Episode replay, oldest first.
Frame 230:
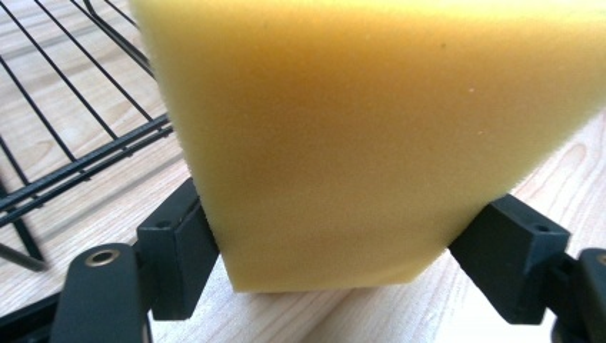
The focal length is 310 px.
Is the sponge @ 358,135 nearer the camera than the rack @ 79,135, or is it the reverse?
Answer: The sponge
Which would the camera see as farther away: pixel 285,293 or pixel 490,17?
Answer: Pixel 285,293
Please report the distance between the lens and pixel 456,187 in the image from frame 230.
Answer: Around 0.061 m
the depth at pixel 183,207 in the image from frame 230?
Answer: Around 0.072 m
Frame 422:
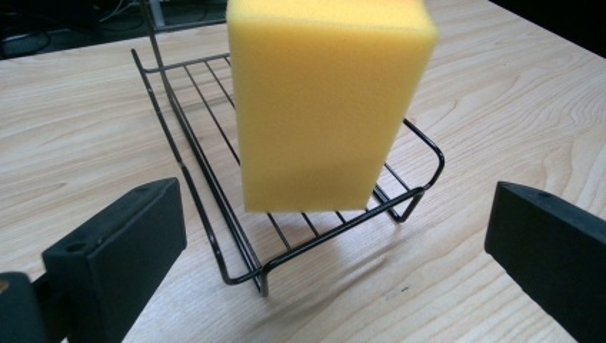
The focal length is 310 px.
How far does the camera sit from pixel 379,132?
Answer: Around 0.132 m
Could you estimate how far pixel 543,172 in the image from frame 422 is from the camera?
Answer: Around 0.269 m
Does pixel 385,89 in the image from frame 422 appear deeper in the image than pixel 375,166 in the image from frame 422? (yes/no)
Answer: No
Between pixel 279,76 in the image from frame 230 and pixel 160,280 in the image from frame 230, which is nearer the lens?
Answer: Pixel 279,76 in the image from frame 230
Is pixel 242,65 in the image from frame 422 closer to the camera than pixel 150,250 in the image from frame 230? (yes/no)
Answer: No
